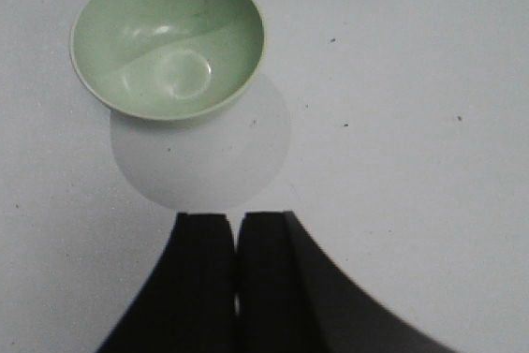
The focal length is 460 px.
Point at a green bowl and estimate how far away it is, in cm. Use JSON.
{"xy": [168, 40], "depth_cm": 38.6}
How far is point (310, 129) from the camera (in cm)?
34.9
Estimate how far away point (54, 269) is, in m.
0.301
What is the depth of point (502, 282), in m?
0.303
